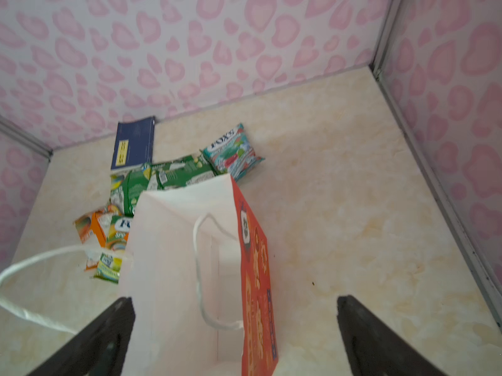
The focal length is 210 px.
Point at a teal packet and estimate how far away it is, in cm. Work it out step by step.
Pixel: (230, 154)
Edges: (214, 169), (249, 143)
Size in pixels = √((249 - 214)² + (169 - 143)²) = 44 px
Physical size ≈ 10.7 cm
Depth = focal length · physical size / size in pixels = 210 · 10.7 / 44 = 51.1 cm
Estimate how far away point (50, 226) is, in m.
0.651
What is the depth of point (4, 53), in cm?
54.7
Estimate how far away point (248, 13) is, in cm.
49.3
